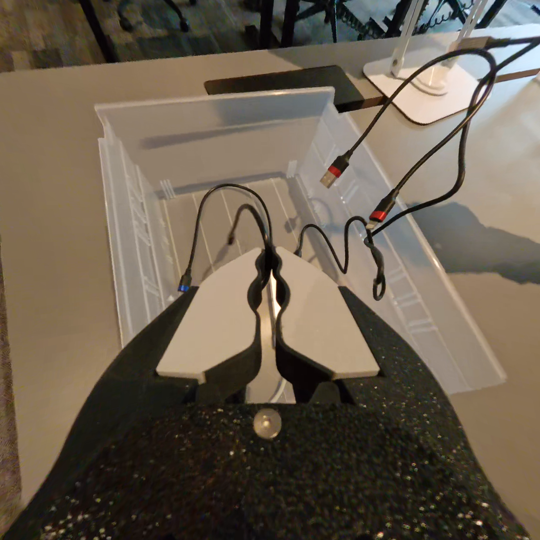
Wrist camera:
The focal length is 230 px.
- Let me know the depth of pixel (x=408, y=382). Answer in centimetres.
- Maybe 6.0 cm.
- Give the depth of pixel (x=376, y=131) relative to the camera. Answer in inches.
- Estimated at 14.4 in.
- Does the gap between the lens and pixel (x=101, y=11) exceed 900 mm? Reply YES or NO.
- YES
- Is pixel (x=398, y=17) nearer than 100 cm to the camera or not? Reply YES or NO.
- NO
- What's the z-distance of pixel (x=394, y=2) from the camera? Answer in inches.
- 89.1 in or so.
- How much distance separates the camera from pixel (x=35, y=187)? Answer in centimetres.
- The camera is 25.4 cm from pixel (x=35, y=187).
